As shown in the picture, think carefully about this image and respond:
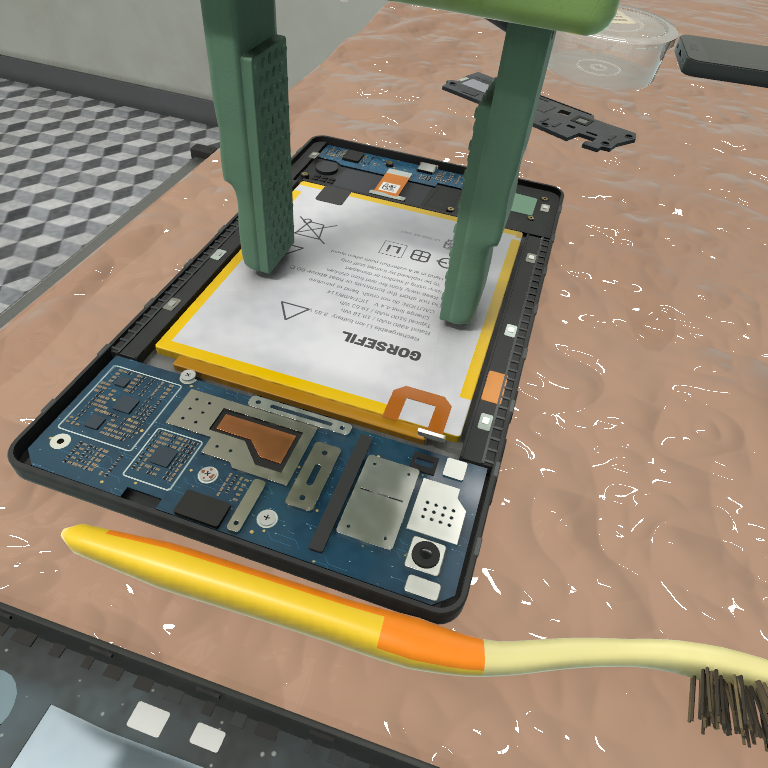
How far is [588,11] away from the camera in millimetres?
117

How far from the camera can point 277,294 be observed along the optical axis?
0.21 m

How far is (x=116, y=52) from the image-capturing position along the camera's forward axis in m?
1.93

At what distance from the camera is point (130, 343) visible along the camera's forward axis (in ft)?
0.61

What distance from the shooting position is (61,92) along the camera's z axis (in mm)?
2082

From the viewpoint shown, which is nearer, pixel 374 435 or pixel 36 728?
pixel 36 728

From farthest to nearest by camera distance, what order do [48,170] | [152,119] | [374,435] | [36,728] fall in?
[152,119], [48,170], [374,435], [36,728]

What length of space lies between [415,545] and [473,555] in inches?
0.55

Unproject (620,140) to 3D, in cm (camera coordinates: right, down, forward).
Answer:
(12.6, -13.0, 32.1)

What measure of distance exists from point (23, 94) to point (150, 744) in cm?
250.4

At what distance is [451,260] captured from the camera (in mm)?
181

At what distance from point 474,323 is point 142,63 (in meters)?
2.15

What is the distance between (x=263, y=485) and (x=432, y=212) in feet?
0.48

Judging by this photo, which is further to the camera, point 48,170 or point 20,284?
point 48,170

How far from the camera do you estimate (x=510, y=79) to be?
0.463 feet

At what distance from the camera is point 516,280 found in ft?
0.73

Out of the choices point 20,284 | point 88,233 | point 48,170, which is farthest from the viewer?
point 48,170

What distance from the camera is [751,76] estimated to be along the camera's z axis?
396 millimetres

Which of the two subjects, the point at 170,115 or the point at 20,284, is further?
the point at 170,115

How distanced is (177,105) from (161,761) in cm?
220.1

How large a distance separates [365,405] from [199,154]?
178.8 centimetres

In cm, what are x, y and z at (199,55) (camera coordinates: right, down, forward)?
(-56.8, -101.1, 184.6)

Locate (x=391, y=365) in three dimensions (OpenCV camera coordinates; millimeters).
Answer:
(2, -6, 187)
